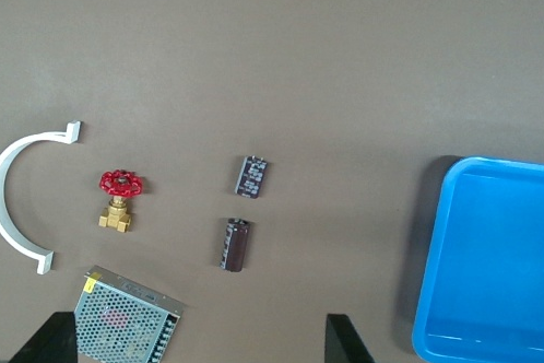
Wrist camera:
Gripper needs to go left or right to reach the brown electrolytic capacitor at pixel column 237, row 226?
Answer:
right
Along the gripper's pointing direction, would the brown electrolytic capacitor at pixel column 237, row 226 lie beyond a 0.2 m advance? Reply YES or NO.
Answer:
YES
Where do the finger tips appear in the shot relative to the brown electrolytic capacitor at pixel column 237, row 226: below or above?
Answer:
below
